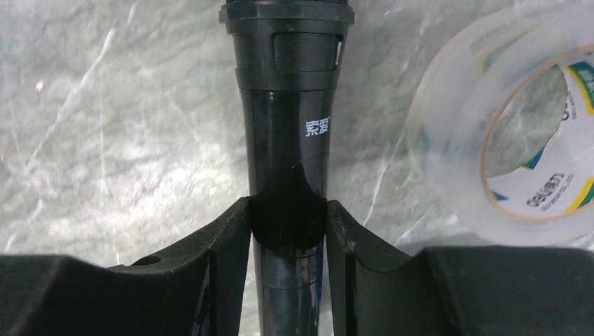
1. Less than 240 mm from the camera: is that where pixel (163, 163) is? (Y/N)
Y.
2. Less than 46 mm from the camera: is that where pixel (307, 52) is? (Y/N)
N.
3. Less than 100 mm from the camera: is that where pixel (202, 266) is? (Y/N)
Y.
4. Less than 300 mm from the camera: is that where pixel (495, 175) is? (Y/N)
Y.
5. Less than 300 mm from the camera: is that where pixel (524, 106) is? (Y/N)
Y.
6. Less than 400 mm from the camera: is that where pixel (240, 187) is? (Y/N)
Y.
